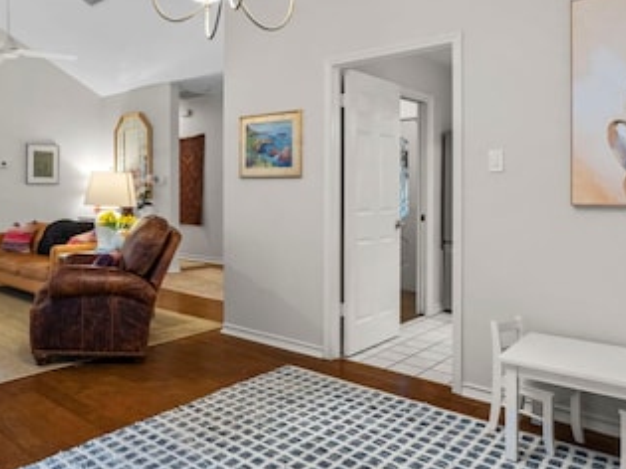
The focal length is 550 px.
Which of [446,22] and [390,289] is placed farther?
[390,289]

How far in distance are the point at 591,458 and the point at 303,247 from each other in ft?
6.35

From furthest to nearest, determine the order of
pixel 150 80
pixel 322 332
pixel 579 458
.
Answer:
pixel 150 80, pixel 322 332, pixel 579 458

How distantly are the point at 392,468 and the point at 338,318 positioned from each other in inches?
59.7

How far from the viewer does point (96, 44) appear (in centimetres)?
661

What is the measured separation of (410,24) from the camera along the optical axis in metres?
3.36

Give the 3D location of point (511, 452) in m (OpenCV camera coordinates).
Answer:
(0.81, 0.91, 2.68)

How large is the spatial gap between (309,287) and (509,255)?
1.34 m

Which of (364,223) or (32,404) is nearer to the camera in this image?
(32,404)

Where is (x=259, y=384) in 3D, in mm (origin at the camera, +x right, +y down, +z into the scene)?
(-344, 879, 3357)

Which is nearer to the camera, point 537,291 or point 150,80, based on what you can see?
point 537,291

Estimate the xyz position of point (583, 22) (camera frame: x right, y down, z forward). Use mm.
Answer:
(1260, -1030, 2858)

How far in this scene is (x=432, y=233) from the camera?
5363mm

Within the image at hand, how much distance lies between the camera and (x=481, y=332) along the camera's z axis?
10.9 ft

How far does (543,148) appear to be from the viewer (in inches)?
120

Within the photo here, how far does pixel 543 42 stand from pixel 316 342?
7.51 ft

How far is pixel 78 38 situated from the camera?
6.54 meters

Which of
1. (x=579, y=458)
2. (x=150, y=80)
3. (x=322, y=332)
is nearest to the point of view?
(x=579, y=458)

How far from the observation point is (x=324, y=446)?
264 cm

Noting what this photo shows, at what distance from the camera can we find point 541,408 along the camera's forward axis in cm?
306

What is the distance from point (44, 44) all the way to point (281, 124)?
4815 millimetres

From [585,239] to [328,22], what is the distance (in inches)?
77.8

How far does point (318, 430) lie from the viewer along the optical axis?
2.80m
